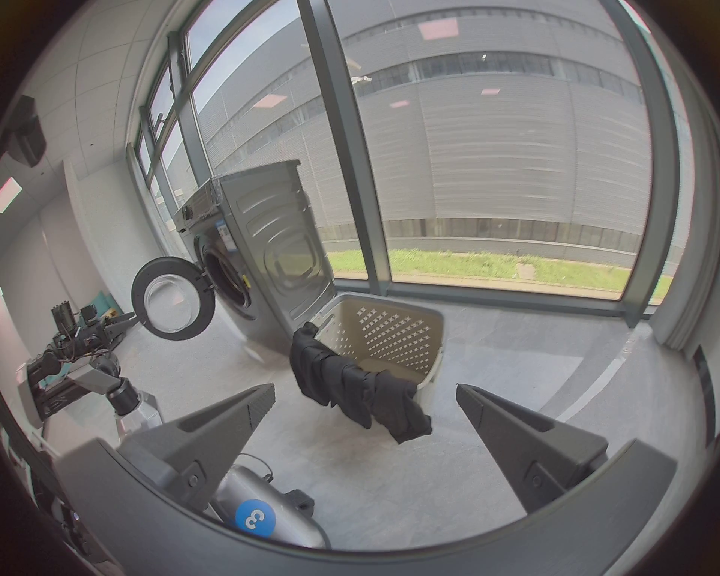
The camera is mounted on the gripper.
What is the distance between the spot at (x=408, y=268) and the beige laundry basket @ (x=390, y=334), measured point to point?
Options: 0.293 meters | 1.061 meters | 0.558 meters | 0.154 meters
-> 0.558 meters
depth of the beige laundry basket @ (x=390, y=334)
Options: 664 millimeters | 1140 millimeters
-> 664 millimeters
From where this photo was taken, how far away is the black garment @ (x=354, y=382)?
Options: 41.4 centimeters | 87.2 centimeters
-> 41.4 centimeters
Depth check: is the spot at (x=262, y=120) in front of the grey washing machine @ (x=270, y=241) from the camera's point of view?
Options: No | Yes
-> No
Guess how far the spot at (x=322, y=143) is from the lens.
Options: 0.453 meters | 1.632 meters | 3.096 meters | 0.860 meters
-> 0.860 meters
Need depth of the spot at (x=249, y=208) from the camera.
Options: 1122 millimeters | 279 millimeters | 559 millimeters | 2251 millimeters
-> 559 millimeters
